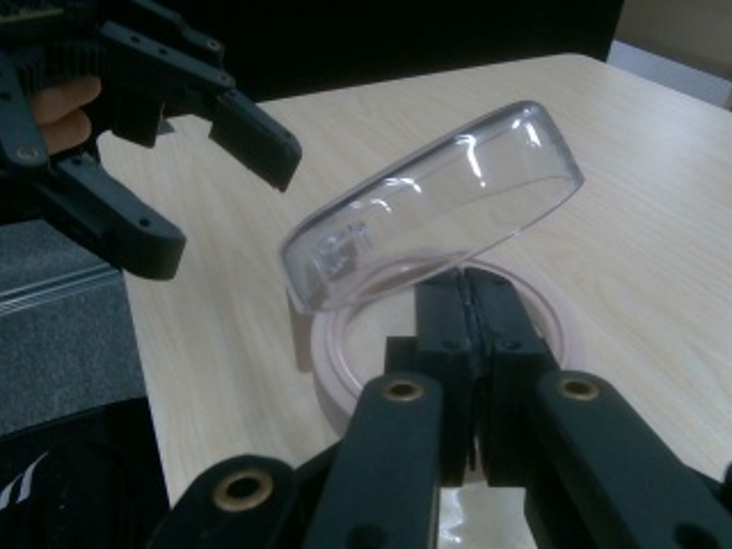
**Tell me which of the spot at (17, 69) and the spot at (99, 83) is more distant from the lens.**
the spot at (99, 83)

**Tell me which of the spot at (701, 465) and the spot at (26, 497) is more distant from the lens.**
the spot at (26, 497)

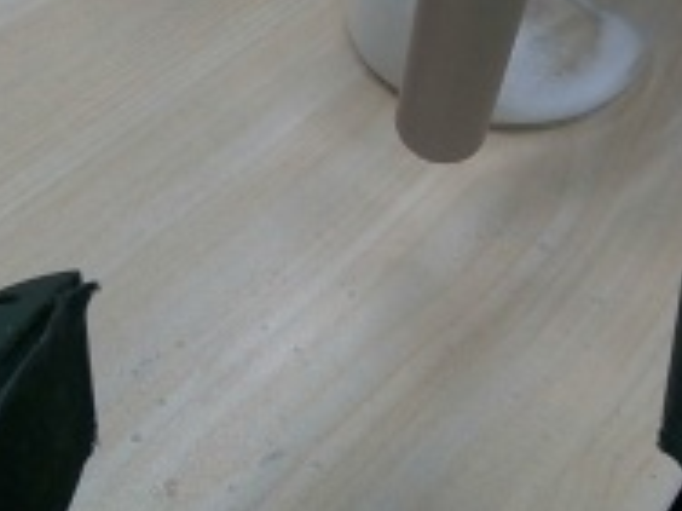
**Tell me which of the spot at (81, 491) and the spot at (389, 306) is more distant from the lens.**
the spot at (389, 306)

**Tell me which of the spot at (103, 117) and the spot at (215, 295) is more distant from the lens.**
the spot at (103, 117)

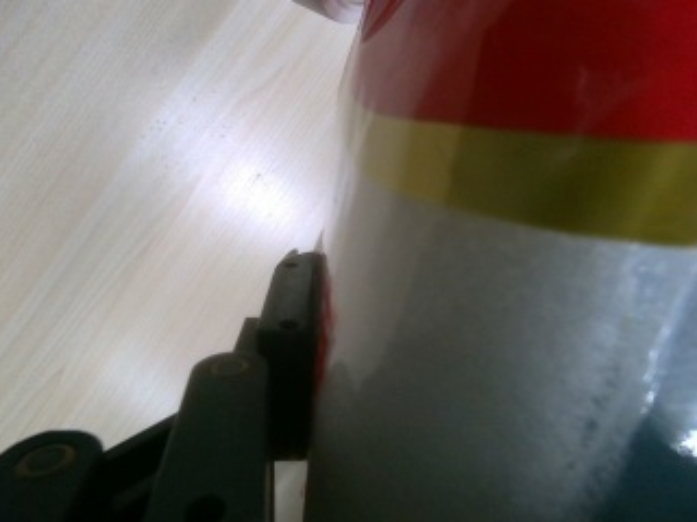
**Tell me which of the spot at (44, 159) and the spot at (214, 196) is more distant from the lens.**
the spot at (214, 196)

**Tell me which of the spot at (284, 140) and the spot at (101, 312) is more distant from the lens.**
the spot at (284, 140)

